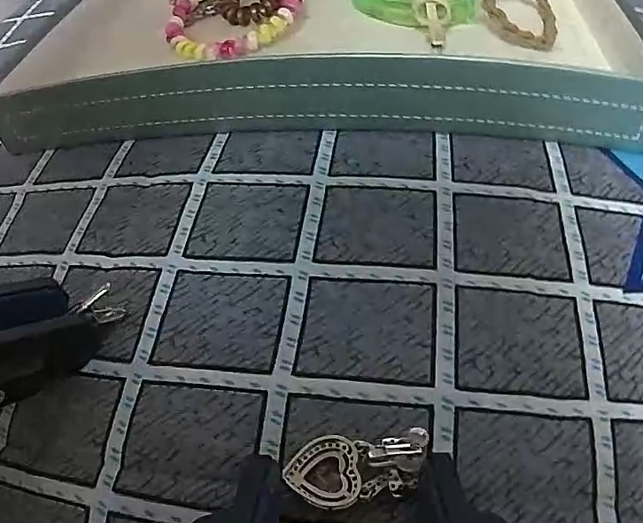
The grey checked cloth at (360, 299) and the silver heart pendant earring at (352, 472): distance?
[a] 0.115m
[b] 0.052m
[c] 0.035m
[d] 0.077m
b

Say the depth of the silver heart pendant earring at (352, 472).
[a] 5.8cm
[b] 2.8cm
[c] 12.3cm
c

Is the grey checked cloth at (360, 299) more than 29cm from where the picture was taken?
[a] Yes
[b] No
b

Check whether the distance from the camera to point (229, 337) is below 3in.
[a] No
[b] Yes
a

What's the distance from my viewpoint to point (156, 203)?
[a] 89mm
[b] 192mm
b

